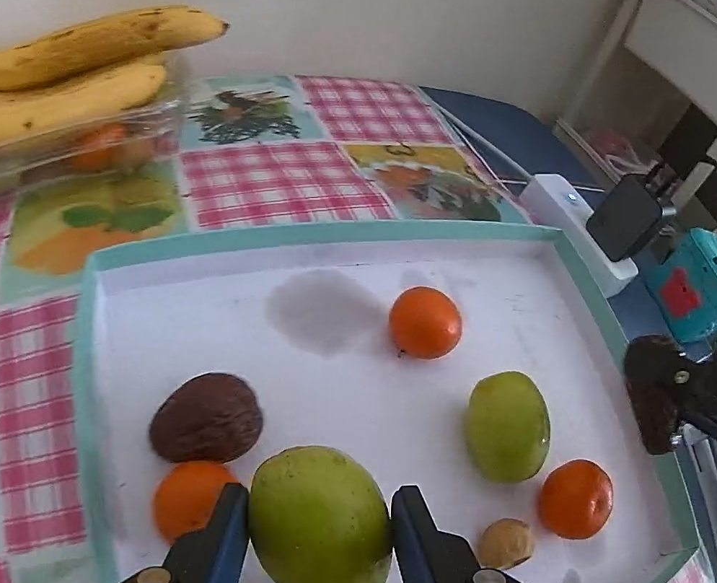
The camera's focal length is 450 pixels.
I'm wondering how far the spot at pixel <412, 470> is from the spot at pixel <251, 508>. [cm]

About 10.2 centimeters apart.

I'm wondering how far the spot at pixel <383, 99> is from the spot at pixel <406, 306>. [cm]

About 28.1 centimeters apart.

I'm wondering how far the spot at pixel <622, 115> is from the spot at pixel <394, 223>. [cm]

About 63.0 centimeters apart.

How far away from the viewer does the spot at pixel <383, 99> sit? [cm]

About 40.6 centimeters.

Say the depth of the spot at pixel <406, 306>. [cm]

20.6 centimeters from the camera.

